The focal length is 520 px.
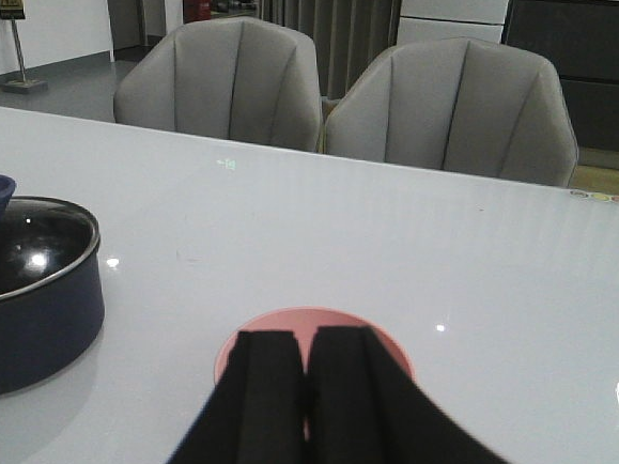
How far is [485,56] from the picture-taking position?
1.093 meters

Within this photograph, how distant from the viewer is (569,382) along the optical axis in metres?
0.450

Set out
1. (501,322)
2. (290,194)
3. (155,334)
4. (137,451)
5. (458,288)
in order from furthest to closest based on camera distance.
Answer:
(290,194) → (458,288) → (501,322) → (155,334) → (137,451)

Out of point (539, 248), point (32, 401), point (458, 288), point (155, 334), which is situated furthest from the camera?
point (539, 248)

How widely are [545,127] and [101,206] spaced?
793 mm

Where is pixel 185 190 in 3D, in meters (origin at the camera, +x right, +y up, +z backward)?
(-0.180, 0.060, -0.755)

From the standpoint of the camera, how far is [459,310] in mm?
530

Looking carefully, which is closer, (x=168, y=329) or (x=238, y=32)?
(x=168, y=329)

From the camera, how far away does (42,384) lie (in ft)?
1.360

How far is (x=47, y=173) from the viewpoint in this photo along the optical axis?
2.571 ft

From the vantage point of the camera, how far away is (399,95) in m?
1.122

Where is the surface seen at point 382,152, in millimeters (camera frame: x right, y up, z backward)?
(159, 174, -1143)

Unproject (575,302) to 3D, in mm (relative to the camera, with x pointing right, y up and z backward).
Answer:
(276, -73, -554)

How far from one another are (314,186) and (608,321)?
41.7 centimetres

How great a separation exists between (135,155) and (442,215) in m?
0.504

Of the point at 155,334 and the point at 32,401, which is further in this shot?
the point at 155,334

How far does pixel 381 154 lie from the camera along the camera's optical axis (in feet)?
3.754

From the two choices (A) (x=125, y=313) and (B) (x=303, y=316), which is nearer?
(B) (x=303, y=316)

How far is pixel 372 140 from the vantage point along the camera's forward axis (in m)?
1.127

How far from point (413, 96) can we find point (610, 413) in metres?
0.822

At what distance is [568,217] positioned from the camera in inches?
28.81

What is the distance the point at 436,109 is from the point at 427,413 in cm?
111.0

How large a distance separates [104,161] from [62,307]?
1.602 ft
